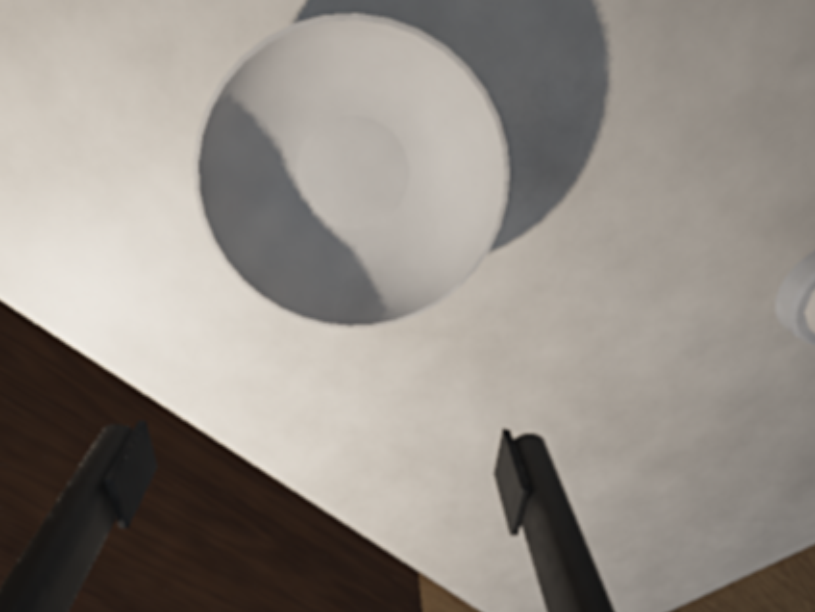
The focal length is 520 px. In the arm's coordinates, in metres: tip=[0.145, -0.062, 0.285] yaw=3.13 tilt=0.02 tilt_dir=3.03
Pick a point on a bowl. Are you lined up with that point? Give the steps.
Bowl: at (350, 172)
Going straight down, the gripper lands at: (347, 182)
Offset right in the image ≈ 0.002 m
Offset up in the image ≈ 0.008 m
Image right, in the arm's axes = (cos(yaw), sin(yaw)) = (cos(3.13), sin(3.13)) = (-1.000, 0.012)
Image up, in the arm's axes = (-sin(yaw), cos(yaw)) = (-0.012, -1.000)
Move = offset right × image right + offset up × image up = 0.002 × (-1.000, 0.012) + 0.008 × (-0.012, -1.000) = (-0.002, -0.008) m
New position = tip + move = (0.145, -0.062) + (-0.002, -0.008) = (0.143, -0.070) m
Distance to move = √((-0.002)² + (-0.008)²) = 0.008 m
Lined up (within 0.02 m)? 0.008 < 0.02, so yes
